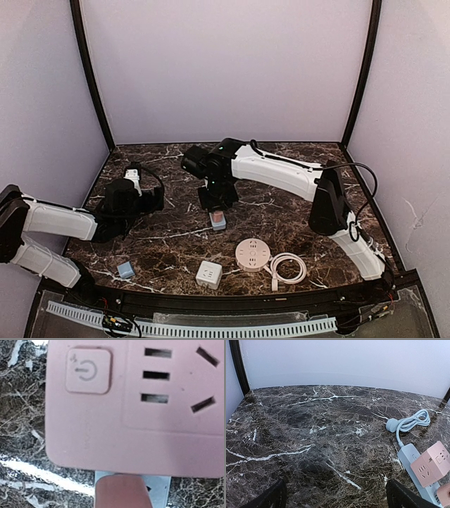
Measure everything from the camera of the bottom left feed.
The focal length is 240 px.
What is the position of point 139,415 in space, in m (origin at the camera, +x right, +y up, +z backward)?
(0.007, 0.002, -0.063)

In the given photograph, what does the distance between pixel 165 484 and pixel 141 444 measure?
0.237 feet

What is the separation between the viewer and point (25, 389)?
15.5 cm

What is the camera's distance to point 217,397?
0.196ft

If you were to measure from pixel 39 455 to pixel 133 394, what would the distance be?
0.398 feet

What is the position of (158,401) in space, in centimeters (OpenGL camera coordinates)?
(1.2, 0.6, -6.2)

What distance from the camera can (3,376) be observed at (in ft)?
0.508

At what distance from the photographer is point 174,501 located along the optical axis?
0.535 ft

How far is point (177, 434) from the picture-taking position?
6.3cm

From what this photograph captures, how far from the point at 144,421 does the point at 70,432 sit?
0.021 m

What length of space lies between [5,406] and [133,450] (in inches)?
4.99

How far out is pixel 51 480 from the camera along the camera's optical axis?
0.167m

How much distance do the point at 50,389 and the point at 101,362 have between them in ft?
0.053

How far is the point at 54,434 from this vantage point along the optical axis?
0.067m

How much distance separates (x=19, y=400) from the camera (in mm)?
157

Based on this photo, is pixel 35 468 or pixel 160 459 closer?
pixel 160 459

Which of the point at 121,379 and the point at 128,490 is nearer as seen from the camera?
the point at 121,379

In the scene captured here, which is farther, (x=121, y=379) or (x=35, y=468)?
(x=35, y=468)

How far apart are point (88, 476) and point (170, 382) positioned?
11.9 cm

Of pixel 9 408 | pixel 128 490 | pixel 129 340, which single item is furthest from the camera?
pixel 9 408

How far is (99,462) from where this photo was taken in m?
0.067

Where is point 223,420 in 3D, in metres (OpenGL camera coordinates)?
(0.031, 0.001, -0.061)

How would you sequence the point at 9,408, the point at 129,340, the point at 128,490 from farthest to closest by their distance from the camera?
the point at 9,408 → the point at 128,490 → the point at 129,340
